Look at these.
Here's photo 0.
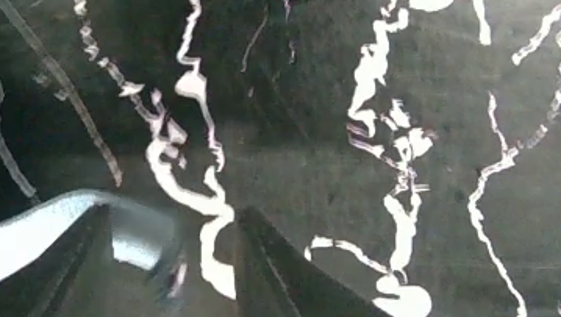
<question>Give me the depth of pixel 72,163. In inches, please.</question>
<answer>6.9 inches</answer>
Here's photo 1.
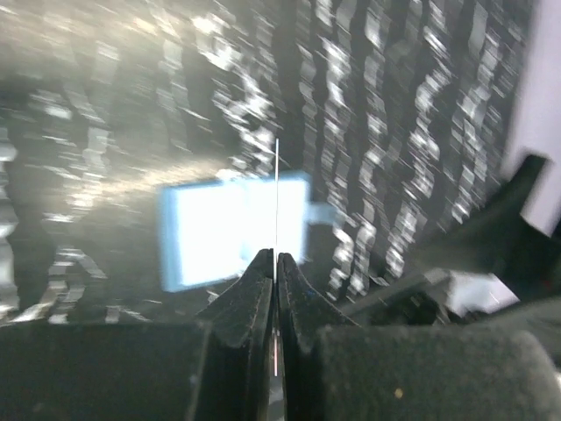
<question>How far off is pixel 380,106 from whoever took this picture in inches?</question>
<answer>17.4 inches</answer>
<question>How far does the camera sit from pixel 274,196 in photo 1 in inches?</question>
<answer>15.6 inches</answer>
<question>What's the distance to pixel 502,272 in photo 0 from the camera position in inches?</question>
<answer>7.5 inches</answer>
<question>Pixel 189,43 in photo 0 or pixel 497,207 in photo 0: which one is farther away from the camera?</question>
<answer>pixel 497,207 in photo 0</answer>
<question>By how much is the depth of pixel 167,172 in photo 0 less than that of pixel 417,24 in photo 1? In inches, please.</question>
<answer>10.2 inches</answer>
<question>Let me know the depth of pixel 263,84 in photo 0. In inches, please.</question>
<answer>6.1 inches</answer>
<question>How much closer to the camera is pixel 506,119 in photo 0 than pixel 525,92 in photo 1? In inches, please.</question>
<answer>17.6 inches</answer>
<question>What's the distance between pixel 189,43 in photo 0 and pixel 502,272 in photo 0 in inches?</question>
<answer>4.1 inches</answer>
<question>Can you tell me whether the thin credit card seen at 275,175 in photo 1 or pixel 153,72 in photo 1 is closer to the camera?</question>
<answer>pixel 153,72 in photo 1</answer>
